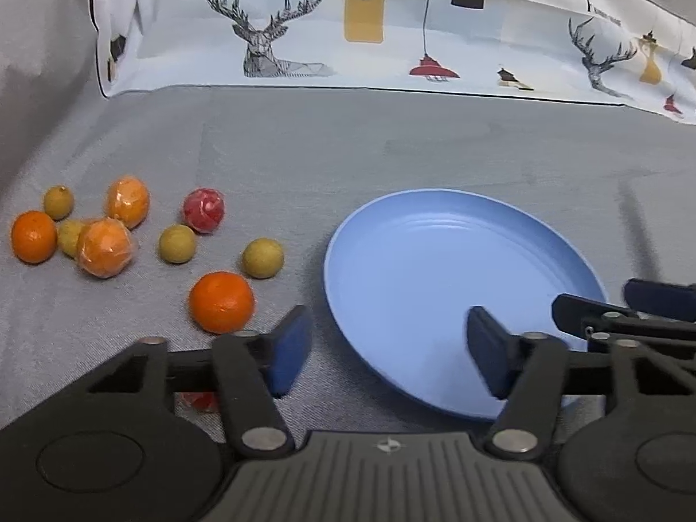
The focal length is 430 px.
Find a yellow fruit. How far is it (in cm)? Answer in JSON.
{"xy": [262, 257], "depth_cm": 26.8}
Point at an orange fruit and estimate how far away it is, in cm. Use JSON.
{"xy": [221, 301], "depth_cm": 22.6}
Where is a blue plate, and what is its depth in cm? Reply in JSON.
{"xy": [412, 259], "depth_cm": 31.3}
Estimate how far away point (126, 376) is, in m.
0.07
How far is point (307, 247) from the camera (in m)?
0.31
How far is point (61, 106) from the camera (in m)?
0.31
